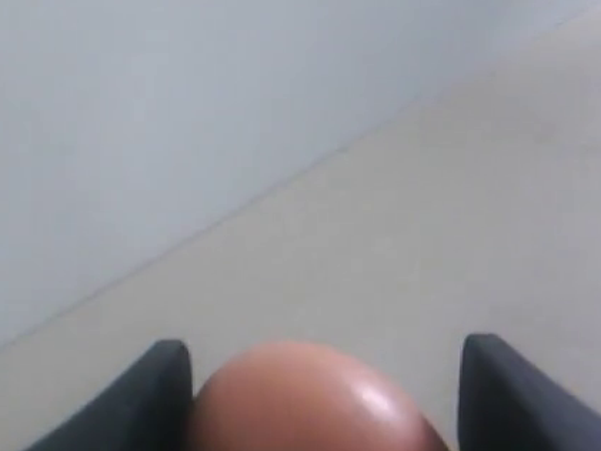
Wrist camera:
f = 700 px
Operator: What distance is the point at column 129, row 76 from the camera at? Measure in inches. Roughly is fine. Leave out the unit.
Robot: 17
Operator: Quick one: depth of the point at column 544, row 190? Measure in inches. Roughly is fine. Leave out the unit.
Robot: 22
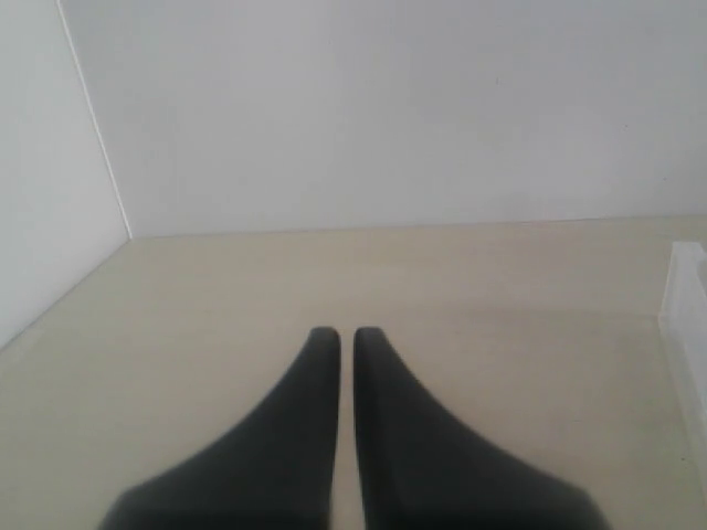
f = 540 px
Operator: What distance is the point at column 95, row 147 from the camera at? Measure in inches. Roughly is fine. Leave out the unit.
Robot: 25
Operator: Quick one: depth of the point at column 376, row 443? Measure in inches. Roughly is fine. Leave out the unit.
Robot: 3
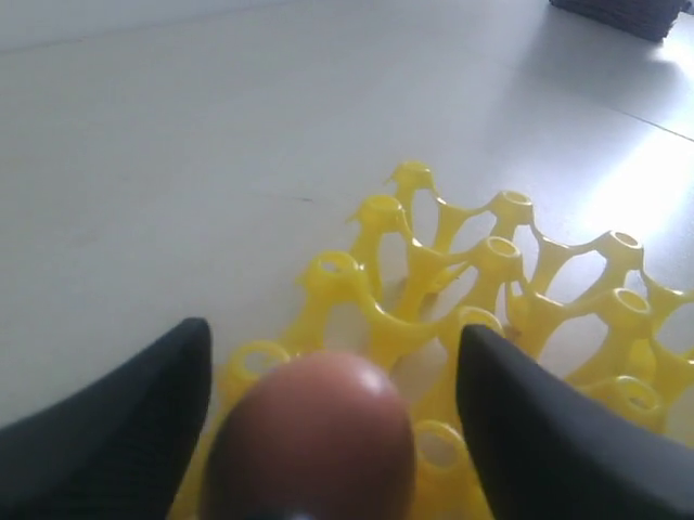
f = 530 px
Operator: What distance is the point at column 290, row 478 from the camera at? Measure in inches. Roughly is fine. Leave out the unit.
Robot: 4
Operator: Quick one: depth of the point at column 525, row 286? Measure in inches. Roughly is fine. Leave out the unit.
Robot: 9
